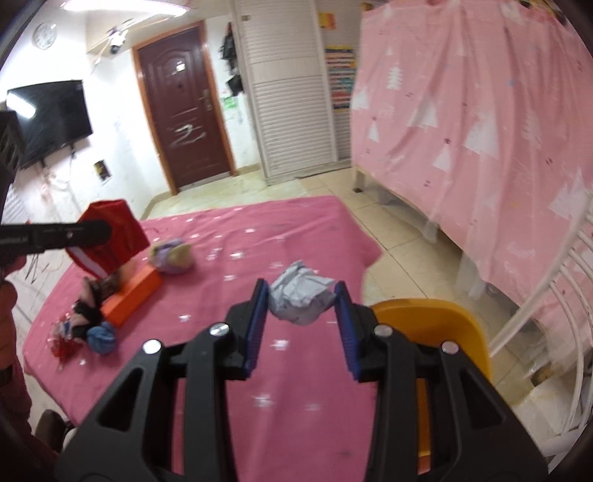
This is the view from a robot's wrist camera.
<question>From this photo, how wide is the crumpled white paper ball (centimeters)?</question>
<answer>About 3.0 cm, judging by the image.</answer>
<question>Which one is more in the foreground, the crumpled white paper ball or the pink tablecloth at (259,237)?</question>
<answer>The crumpled white paper ball is nearer the lens.</answer>
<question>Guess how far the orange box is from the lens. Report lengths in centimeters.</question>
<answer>It's 20.8 cm away.</answer>
